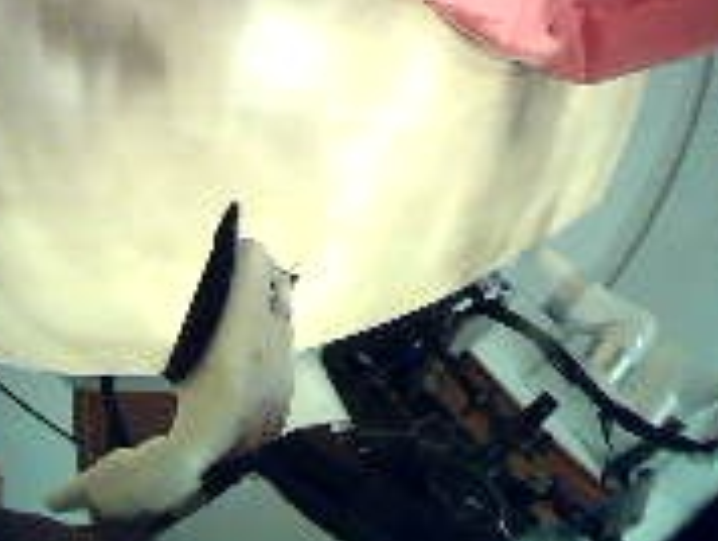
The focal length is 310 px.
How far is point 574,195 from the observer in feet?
1.627

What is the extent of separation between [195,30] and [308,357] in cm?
32.9

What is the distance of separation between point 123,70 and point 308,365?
319mm

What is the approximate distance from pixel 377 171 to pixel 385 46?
81mm

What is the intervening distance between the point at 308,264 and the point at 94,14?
194mm

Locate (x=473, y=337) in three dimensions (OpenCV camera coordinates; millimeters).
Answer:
(538, 358, 1566)

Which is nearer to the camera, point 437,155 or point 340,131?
point 340,131

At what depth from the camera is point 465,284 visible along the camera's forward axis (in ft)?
1.393

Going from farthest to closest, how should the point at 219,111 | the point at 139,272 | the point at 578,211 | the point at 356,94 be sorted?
the point at 578,211 > the point at 139,272 > the point at 356,94 > the point at 219,111

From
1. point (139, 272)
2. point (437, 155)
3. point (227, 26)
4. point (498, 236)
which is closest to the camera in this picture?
point (227, 26)

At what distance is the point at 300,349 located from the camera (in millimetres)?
322

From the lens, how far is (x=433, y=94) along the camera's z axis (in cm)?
16.7

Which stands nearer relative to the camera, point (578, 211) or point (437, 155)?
point (437, 155)

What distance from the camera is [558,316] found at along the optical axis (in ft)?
1.662

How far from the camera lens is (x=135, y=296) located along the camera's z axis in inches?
7.06

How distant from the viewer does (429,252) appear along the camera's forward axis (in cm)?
30.4

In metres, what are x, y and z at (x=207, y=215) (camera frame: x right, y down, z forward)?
(-0.080, -0.023, 0.156)

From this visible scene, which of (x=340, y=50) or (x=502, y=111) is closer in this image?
(x=340, y=50)

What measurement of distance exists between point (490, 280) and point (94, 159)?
0.609 metres

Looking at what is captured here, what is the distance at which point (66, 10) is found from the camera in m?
0.052

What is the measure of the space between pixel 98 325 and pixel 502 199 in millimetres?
374

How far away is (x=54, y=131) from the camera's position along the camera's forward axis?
86 mm

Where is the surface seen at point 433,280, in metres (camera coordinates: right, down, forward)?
(0.080, 0.014, 0.356)
